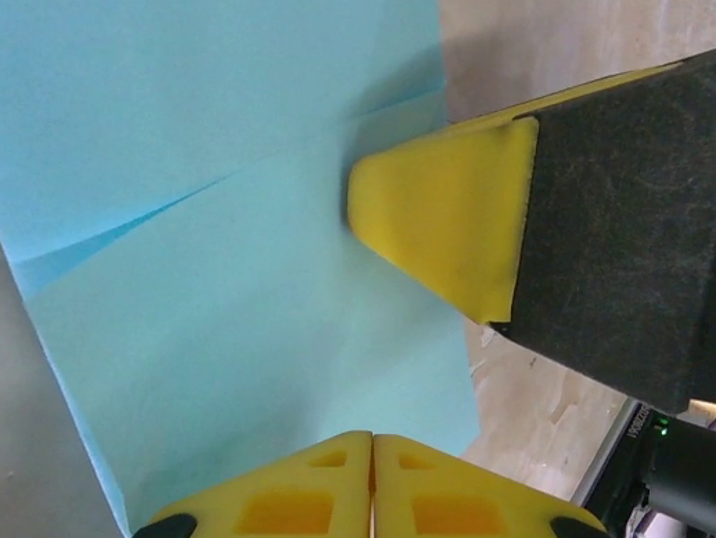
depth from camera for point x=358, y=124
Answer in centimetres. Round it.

That's 11 centimetres.

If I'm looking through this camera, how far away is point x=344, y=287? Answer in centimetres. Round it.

Maybe 12 centimetres.

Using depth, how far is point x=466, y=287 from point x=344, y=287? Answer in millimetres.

About 33 millimetres.

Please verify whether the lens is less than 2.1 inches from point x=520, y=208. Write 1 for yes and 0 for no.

0

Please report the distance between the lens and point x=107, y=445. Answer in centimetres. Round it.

About 8 centimetres.

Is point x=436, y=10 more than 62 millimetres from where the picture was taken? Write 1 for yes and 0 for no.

1

